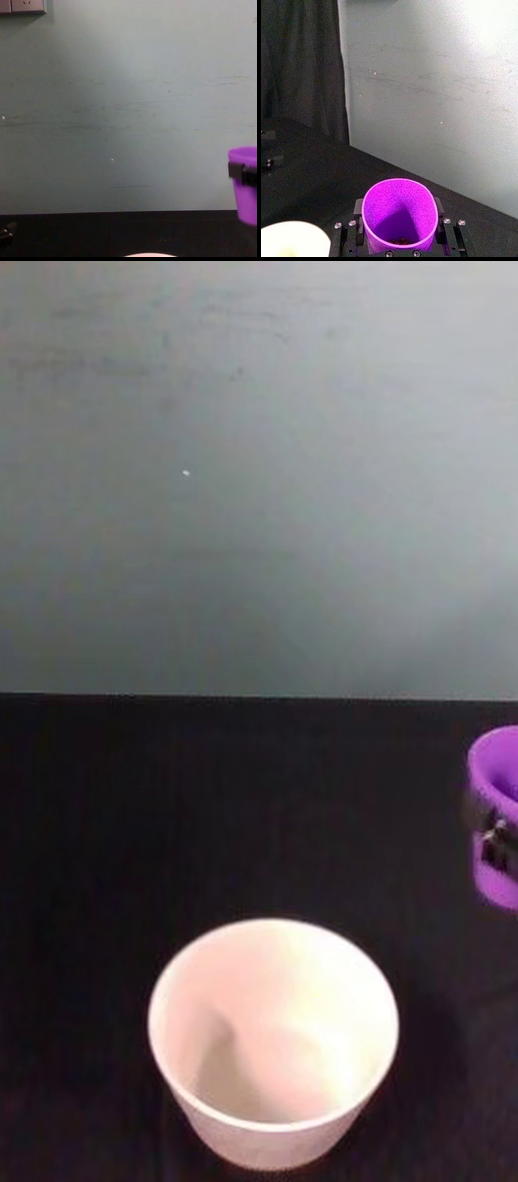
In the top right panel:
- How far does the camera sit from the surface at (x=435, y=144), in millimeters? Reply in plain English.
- From the lens, the surface at (x=435, y=144) is about 823 mm away.
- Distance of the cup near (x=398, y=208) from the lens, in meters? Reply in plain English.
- The cup near (x=398, y=208) has a depth from the camera of 0.166 m.
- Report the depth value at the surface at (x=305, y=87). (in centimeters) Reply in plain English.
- The surface at (x=305, y=87) is at a depth of 91.2 cm.
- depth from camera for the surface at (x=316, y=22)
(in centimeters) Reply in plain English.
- The surface at (x=316, y=22) sits 84.6 cm from the camera.
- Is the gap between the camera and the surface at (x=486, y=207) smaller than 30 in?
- yep
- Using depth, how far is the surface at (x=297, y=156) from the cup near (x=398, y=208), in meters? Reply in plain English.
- The surface at (x=297, y=156) and the cup near (x=398, y=208) sit about 0.505 m from each other.
